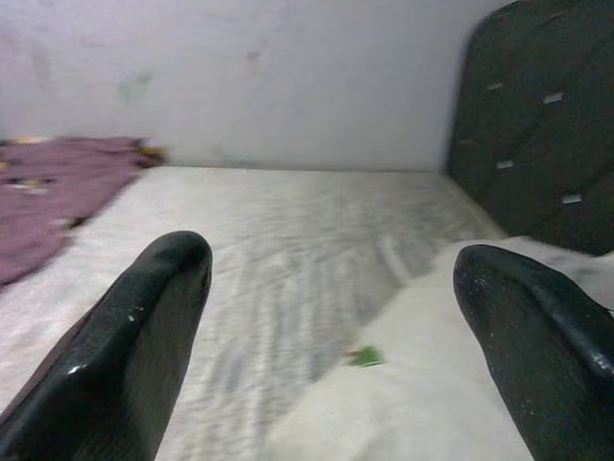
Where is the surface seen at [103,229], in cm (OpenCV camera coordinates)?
(-52.1, -0.2, 98.2)

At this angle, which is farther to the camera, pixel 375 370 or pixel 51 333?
pixel 51 333

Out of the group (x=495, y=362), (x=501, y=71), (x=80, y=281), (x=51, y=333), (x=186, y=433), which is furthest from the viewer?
(x=501, y=71)

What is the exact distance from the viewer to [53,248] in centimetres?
87.9

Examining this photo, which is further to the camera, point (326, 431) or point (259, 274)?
point (259, 274)

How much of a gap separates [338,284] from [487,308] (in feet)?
2.348

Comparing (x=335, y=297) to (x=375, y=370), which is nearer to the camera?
(x=375, y=370)

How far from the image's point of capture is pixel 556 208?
806 millimetres

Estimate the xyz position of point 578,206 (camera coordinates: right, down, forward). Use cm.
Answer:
(51.5, -4.6, 74.9)

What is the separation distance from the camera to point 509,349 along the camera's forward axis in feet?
0.261

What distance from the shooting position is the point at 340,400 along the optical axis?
0.406 metres

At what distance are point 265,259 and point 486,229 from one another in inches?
23.15

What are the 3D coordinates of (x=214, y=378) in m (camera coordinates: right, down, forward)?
(-0.141, 0.220, 0.575)

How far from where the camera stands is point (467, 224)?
1.048 m

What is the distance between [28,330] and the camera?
2.145ft

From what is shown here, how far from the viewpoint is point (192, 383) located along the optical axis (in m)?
0.567

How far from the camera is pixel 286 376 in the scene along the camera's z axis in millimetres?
584

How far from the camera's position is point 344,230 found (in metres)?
1.003

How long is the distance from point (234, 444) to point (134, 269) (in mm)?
487

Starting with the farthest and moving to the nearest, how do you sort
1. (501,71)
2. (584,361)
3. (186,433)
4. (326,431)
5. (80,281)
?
1. (501,71)
2. (80,281)
3. (186,433)
4. (326,431)
5. (584,361)

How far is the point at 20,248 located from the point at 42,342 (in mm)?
334

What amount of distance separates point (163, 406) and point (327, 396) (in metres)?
0.376

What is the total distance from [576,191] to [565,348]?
2.761 ft
